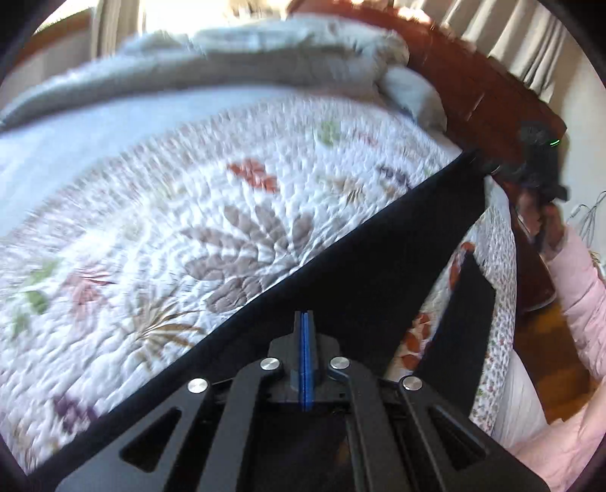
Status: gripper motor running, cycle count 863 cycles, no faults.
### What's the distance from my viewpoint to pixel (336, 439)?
I'd say 16.6 cm.

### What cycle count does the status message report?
863 cycles

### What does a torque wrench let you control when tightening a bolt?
How much torque is applied

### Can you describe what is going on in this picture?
A bed with a leaf-patterned quilt fills most of the view, with long black pieces of fabric lying across it. On the right, someone in pink holds a dark handheld device near the bed. The dark jaws of a gripper reach in from the bottom edge.

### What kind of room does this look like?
It looks like a bedroom.

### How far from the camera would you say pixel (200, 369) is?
It's about 17.0 cm away.

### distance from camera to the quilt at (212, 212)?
Close to 28.1 cm.

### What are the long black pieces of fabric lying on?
They are lying on the patterned quilt on the bed.

